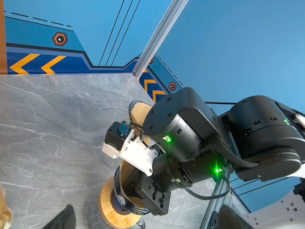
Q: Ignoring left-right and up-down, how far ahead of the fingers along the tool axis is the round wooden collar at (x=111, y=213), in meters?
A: 0.124 m
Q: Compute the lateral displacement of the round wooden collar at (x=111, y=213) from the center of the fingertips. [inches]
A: Left by 2.6 in
